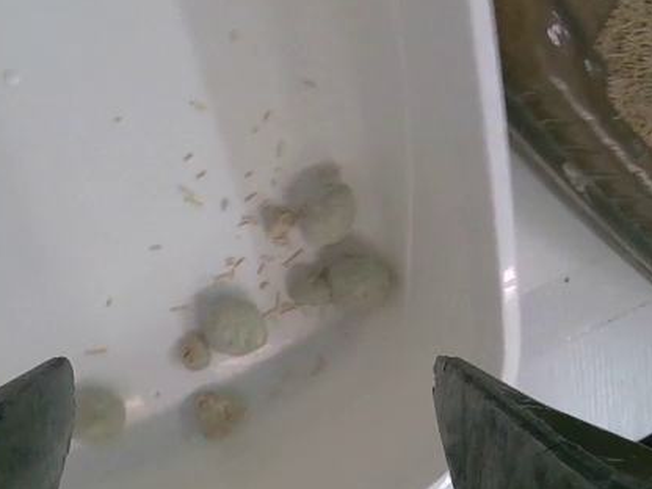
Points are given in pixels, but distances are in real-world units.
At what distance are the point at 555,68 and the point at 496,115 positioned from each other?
3.2 centimetres

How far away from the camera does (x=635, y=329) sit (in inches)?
16.70

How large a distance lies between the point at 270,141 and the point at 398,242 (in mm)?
88

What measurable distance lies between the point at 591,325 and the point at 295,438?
21.3cm

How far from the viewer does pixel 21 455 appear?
107mm

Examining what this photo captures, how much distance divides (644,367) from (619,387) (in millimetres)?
22

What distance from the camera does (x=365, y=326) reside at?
344 mm

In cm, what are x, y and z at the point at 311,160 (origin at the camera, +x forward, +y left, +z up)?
(30.9, 0.8, 4.1)

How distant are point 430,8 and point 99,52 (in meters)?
0.140

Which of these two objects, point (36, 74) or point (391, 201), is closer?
point (36, 74)

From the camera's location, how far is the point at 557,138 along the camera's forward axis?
0.873ft

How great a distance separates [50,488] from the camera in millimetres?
124

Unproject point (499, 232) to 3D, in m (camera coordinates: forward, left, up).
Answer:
(0.253, -0.068, 0.004)

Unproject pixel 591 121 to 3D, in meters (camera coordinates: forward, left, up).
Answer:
(0.261, -0.106, 0.049)

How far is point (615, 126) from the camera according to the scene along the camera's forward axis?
265mm

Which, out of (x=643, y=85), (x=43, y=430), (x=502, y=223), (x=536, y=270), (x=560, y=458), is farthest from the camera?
(x=536, y=270)

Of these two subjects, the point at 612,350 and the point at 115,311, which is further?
the point at 612,350

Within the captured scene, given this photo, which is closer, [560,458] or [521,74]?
[560,458]

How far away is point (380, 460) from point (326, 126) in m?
0.164

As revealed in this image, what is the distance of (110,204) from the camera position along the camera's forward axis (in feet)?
0.917

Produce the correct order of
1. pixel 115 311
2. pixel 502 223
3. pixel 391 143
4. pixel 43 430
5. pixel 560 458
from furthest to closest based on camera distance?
1. pixel 391 143
2. pixel 115 311
3. pixel 502 223
4. pixel 43 430
5. pixel 560 458

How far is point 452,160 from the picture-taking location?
0.897ft

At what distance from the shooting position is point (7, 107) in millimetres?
253
